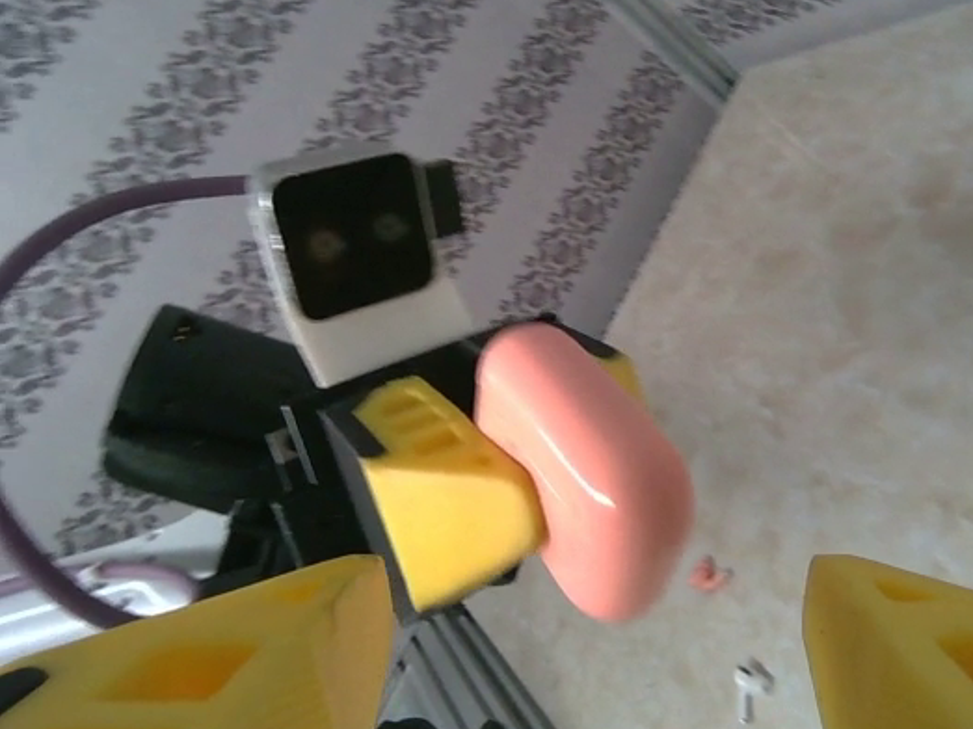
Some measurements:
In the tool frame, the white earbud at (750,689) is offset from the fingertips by 0.100 meters right, 0.342 meters down and 0.243 meters forward.
